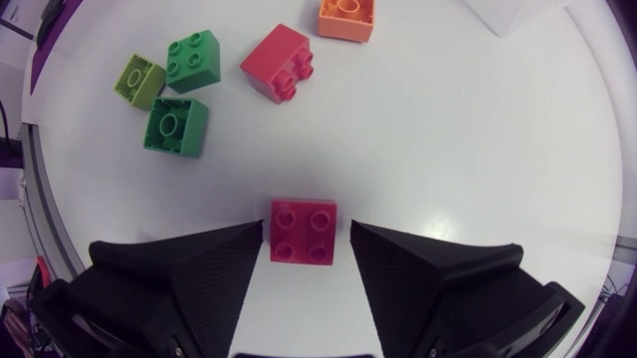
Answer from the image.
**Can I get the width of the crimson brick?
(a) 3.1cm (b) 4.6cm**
a

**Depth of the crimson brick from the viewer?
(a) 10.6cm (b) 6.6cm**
a

